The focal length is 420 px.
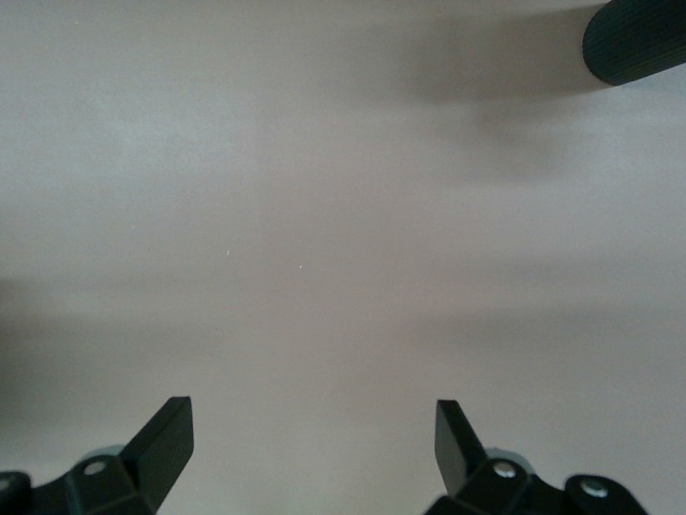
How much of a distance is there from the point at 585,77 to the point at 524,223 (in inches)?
7.47

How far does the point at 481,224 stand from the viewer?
0.541 m

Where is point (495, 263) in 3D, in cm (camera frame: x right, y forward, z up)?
(19.9, 55.0, -0.6)

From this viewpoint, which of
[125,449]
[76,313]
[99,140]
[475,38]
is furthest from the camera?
[76,313]

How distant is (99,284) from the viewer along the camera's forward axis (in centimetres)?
56.8

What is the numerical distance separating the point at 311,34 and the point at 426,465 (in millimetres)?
608

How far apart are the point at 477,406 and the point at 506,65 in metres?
0.454

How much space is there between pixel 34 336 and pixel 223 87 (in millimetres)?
440

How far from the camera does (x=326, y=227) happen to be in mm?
546

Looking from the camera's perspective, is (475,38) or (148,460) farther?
(475,38)

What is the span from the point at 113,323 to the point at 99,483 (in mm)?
548

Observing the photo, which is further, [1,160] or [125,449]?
[1,160]

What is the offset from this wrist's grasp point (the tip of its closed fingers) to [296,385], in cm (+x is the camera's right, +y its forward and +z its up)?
(-5.9, 42.6, -12.0)

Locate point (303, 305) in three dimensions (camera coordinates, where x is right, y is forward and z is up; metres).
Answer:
(-0.057, 0.566, -0.063)

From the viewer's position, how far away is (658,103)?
1.666 feet

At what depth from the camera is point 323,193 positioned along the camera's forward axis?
1.764 feet

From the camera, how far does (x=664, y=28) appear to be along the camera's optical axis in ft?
1.174

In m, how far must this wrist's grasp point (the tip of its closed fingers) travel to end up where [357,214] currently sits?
0.397

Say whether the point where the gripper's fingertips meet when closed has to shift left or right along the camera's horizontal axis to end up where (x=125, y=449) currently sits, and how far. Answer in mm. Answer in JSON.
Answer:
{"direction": "left", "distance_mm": 50}

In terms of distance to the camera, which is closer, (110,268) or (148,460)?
(148,460)

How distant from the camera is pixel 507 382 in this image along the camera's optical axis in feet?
1.906

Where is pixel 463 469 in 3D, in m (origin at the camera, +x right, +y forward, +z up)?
(0.033, 0.116, -0.059)

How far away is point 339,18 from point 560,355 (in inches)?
20.79

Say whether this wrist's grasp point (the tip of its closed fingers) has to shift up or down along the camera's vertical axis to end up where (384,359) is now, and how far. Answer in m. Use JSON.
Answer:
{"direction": "down", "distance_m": 0.081}

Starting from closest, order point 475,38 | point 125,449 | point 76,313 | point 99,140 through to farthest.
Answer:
point 125,449 → point 475,38 → point 99,140 → point 76,313

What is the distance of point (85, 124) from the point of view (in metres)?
0.528

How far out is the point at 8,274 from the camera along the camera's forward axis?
56.8 cm
